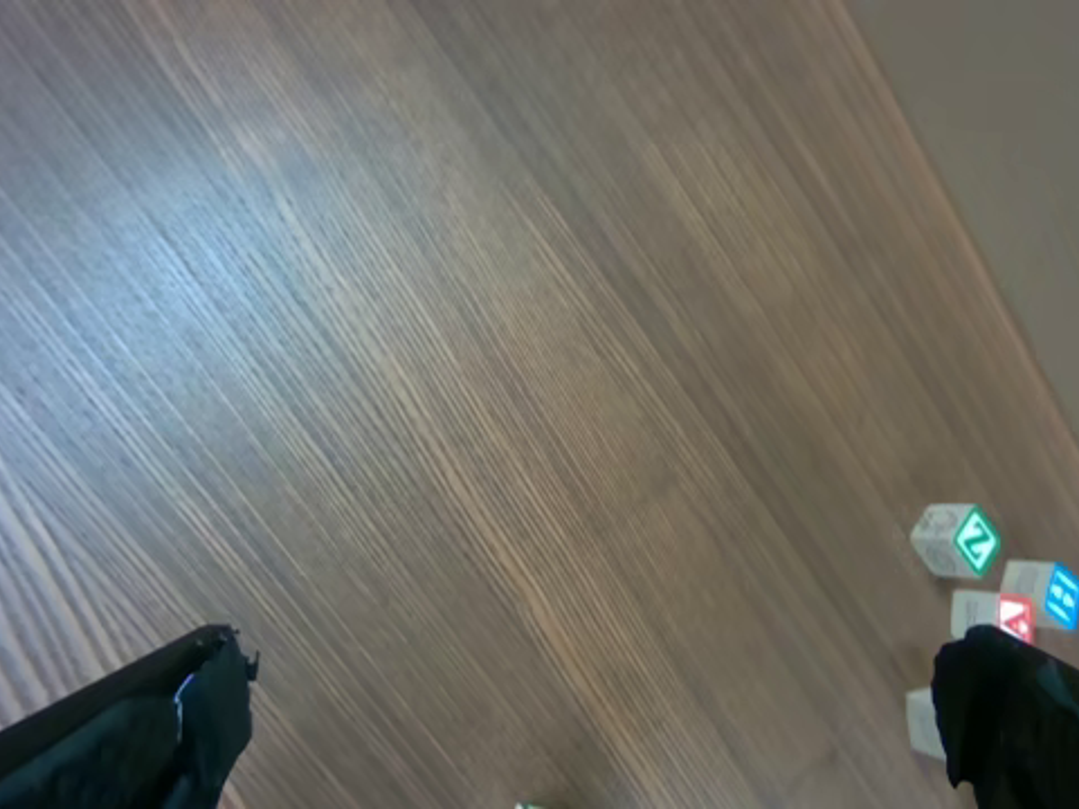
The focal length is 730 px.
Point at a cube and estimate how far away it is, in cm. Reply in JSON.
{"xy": [956, 542], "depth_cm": 39.0}
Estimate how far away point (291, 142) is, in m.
0.305
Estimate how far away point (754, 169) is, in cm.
40.8
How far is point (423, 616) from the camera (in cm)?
29.9
